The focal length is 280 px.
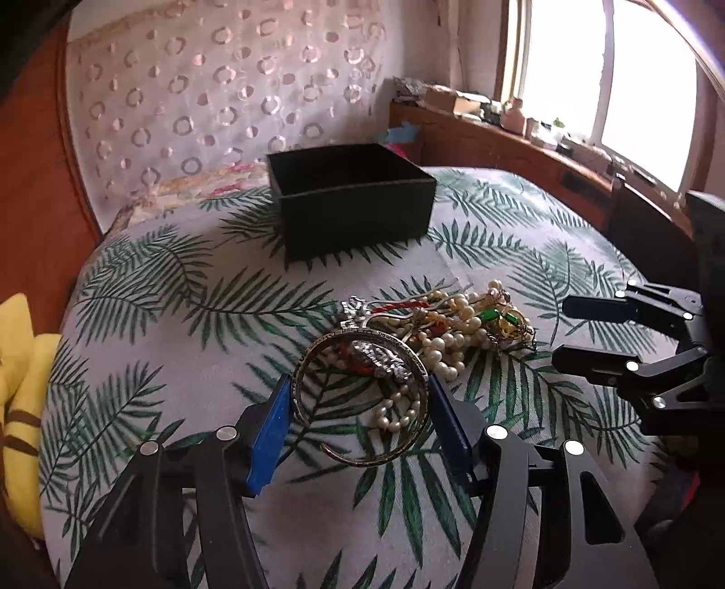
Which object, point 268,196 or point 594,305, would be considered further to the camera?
point 268,196

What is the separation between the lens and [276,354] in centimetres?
15.6

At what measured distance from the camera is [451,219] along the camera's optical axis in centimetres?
27.2

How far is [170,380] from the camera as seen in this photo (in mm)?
137

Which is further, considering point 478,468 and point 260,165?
point 260,165

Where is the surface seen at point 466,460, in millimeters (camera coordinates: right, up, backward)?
(30, -44, -68)

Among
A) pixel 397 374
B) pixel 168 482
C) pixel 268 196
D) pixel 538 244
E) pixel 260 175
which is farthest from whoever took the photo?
pixel 260 175

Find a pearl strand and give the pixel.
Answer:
(399,412)

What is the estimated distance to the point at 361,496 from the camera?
0.344 ft

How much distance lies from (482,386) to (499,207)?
260 millimetres

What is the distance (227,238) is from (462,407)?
0.24m

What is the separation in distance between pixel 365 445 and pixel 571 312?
0.549 ft

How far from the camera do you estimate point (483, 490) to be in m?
0.06

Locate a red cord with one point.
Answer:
[399,306]

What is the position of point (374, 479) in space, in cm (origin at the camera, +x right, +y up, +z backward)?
(0.6, -7.8, -11.1)

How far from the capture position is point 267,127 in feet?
5.26

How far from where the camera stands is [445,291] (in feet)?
0.65

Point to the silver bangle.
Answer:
[357, 399]

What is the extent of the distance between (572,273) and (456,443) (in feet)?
0.82

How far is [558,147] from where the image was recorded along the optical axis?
1061mm
